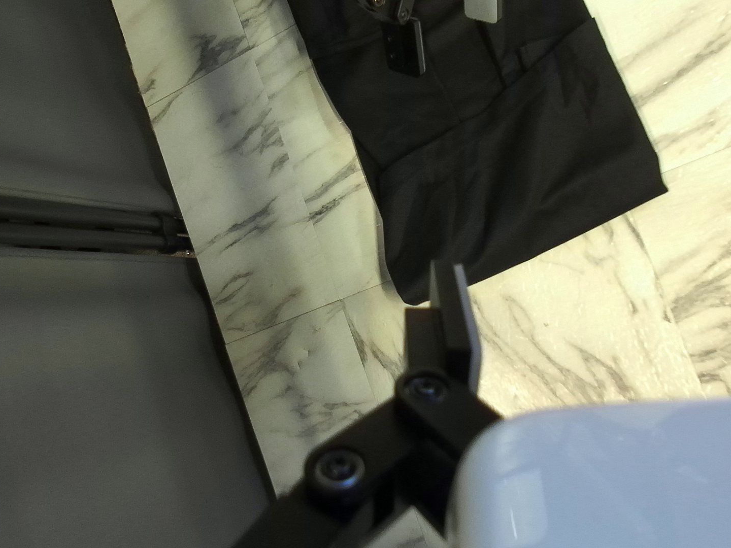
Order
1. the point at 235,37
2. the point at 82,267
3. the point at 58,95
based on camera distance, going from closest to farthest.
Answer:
the point at 82,267 → the point at 58,95 → the point at 235,37

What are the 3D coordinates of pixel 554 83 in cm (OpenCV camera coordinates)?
(17.9, -18.1, 51.9)

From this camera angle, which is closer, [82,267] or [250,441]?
[82,267]

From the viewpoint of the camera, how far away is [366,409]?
0.598 m

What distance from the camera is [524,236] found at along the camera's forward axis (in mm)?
520

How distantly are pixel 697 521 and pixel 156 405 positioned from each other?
1.835ft

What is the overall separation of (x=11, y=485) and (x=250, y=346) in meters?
0.282

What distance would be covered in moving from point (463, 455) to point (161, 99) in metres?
0.700

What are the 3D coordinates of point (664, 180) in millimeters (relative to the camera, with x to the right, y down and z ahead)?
(278, -86, 501)

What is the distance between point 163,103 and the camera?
2.245 feet

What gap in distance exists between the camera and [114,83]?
0.689 m

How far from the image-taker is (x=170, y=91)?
2.234 feet

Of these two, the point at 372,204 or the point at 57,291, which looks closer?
the point at 57,291

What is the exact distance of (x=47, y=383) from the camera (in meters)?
0.456

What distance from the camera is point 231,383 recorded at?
0.658m

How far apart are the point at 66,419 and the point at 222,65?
1.391 ft

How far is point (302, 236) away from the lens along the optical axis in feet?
2.046

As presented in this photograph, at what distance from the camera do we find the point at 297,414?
2.052ft

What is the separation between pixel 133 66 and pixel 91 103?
84mm

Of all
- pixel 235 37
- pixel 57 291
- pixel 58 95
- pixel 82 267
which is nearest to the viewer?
pixel 57 291

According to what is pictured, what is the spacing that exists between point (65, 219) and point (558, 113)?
1.579ft

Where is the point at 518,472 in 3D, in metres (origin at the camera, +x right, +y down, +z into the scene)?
(0.019, 0.025, 0.068)

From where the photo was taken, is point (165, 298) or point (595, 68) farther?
point (165, 298)
